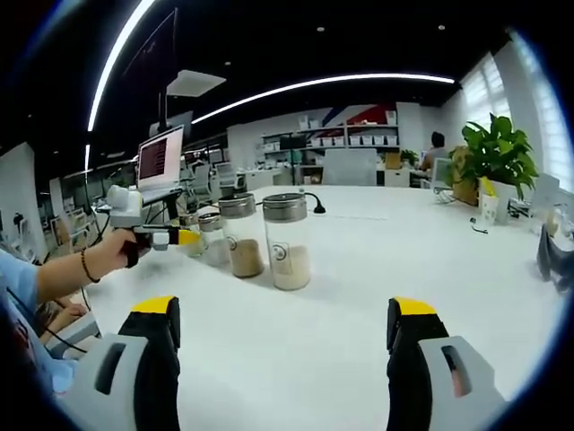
Depth comparison of the white worktop located at (359, 297) and the point at (186, 221): the farther is the point at (186, 221).
Depth comparison of the small round label located at (279, 256) and the point at (179, 137): the farther is the point at (179, 137).
Depth comparison of the point at (239, 176) and the point at (317, 180): the farther is the point at (317, 180).
Depth comparison of the point at (162, 302) and the point at (336, 232): the farther is the point at (336, 232).
The direct distance between the small round label located at (279, 256) and the white worktop located at (359, 297) works out to 11.6 centimeters.
The point at (396, 176) appears at a camera distance of 244.4 centimeters.
The 3D distance between the point at (179, 137) and the point at (317, 180) comes to 494.4 centimeters.
